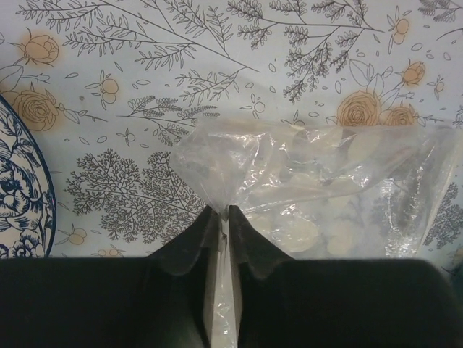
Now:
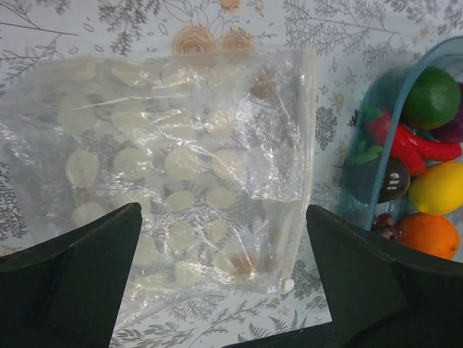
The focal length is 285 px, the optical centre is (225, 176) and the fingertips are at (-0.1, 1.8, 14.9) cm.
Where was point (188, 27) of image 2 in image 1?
[361, 92]
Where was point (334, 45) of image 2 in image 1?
out of view
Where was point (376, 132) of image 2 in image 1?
out of view
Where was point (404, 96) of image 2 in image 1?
out of view
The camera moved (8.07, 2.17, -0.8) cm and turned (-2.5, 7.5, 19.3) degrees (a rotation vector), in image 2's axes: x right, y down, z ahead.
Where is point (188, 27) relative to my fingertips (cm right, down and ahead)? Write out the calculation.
In image 1: (361, 92)
Lens distortion: small
With the camera's turn undone = (361, 92) rotated by (2.5, -7.5, -19.3) degrees = (284, 49)
Parallax in x = 284 - 188 = 96 px
Pixels from centre = 284 - 225 = 59 px
Depth = (focal length * move right - pixels from centre * move ahead) / parallax = (285 * 8.07 - 59 * (-0.8)) / 96 = (2299.95 - (-47.2)) / 96 = 2347.15 / 96 = 24.4 cm
Right of the camera = (x - centre x) * depth / focal length = (188 - 225) * 24.4 / 285 = -3.2 cm
Down from the camera = (y - centre y) * depth / focal length = (27 - 176) * 24.4 / 285 = -12.8 cm
Offset = (right, down, depth) - fingertips = (-3.2, -12.8, 24.4) - (-0.1, 1.8, 14.9) = (-3.1, -14.6, 9.5) cm
Would the fingertips close on that exact spot? no
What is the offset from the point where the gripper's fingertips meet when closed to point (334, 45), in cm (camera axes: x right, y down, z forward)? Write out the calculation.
In image 1: out of view, so can't triangulate
Estimated depth ≈ 30.3 cm
Right of the camera ≈ 11.7 cm
Down from the camera ≈ -14.1 cm
Offset = (right, down, depth) - fingertips = (11.7, -14.1, 30.3) - (-0.1, 1.8, 14.9) = (11.8, -15.9, 15.4) cm
Would the fingertips close on that exact spot? no
